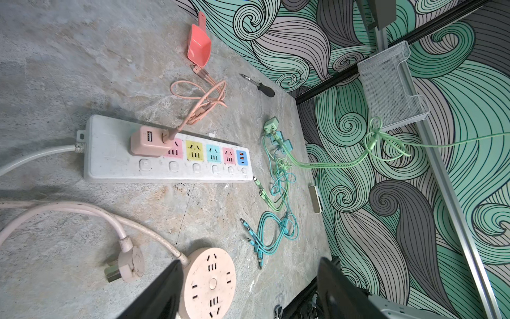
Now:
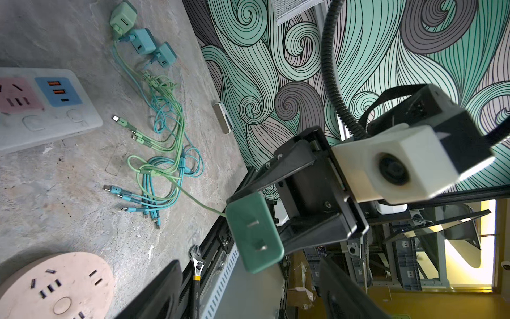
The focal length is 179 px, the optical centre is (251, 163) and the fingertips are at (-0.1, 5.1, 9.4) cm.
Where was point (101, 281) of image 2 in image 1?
[230, 283]
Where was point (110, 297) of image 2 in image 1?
[230, 300]
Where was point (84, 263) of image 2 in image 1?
[227, 262]
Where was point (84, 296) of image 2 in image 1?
[221, 286]
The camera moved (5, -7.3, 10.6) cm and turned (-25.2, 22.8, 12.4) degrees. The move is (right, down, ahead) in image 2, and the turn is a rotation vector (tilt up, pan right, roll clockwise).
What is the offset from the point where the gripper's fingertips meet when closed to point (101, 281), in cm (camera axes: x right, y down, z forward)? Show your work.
In image 1: (230, 283)
Lens distortion: small
With the camera's turn undone = (230, 283) rotated by (25.2, -22.8, -12.4) degrees = (178, 205)
Disparity in x = 178 − 101 = 77 px
Pixels from centre = 178 − 251 = -73 px
Depth = (focal length × move right − pixels from centre × move ahead) / disparity = (179 × 5 − (-73) × 10.6) / 77 = (895 − (-773.8)) / 77 = 1668.8 / 77 = 21.7 cm
Right of the camera ≈ -18.2 cm
Down from the camera ≈ 13.3 cm
From the fingertips = (right, down, depth) − fingertips = (-18.2, 13.3, 21.7) − (-0.1, 5.1, 9.4) = (-18.1, 8.2, 12.3) cm
Between the fingers? no
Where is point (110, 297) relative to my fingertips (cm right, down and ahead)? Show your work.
In image 1: (230, 300)
Lens distortion: small
With the camera's turn undone = (230, 300) rotated by (25.2, -22.8, -12.4) degrees = (183, 217)
Disparity in y = 217 − 297 = -80 px
Pixels from centre = 217 − 163 = 54 px
Depth = (focal length × move down − pixels from centre × move ahead) / disparity = (179 × (-7.3) − 54 × 10.6) / (-80) = (-1306.7 − 572.4) / (-80) = -1879.1 / (-80) = 23.5 cm
Right of the camera ≈ -18.6 cm
Down from the camera ≈ 16.5 cm
From the fingertips = (right, down, depth) − fingertips = (-18.6, 16.5, 23.5) − (-0.1, 5.1, 9.4) = (-18.5, 11.4, 14.1) cm
Between the fingers? no
